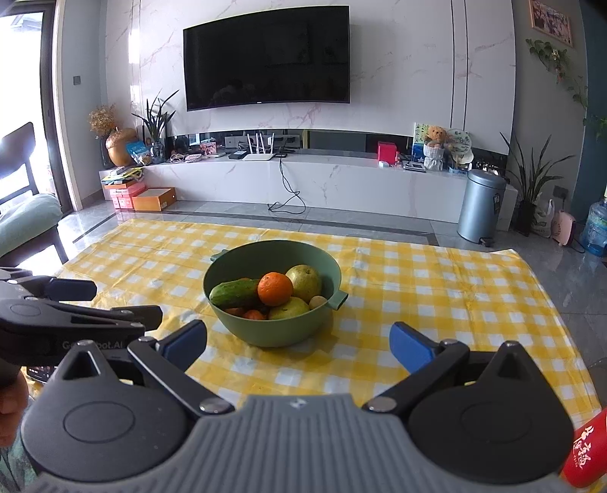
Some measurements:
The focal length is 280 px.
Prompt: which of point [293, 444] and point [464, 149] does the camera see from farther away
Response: Point [464, 149], it's more distant.

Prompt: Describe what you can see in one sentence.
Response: A green bowl of fruit and vegetables sits on a yellow and white checked tablecloth, with black gripper parts in the foreground and a wall-mounted TV above a long white cabinet behind.

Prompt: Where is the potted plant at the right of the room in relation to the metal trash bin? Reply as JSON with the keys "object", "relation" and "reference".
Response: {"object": "potted plant", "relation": "next to", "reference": "metal trash bin"}

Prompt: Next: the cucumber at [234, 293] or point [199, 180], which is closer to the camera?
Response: The cucumber at [234, 293], I think.

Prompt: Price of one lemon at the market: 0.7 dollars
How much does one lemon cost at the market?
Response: One lemon costs 0.7 dollars at the market.

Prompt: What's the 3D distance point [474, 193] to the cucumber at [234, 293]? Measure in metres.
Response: Around 1.49m, point to point.

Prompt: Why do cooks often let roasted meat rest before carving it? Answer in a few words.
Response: To keep it juicy

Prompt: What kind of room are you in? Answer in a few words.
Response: A living room

